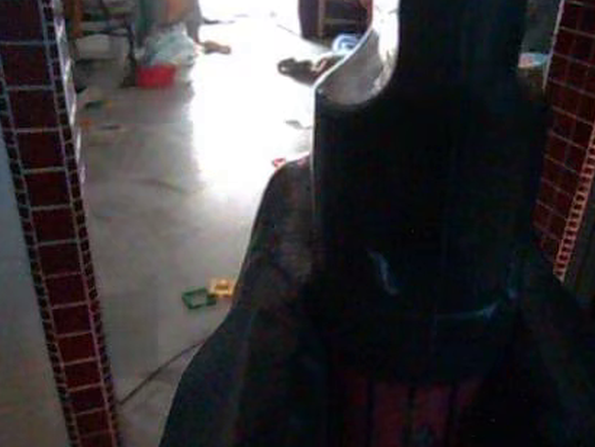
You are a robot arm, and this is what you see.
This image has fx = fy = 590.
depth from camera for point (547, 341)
6.1 centimetres
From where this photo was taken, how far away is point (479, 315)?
6.1 centimetres
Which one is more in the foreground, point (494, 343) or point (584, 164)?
point (494, 343)
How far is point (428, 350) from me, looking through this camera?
6.2 centimetres
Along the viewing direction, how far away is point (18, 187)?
74.8 centimetres
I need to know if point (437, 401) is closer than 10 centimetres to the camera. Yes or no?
yes
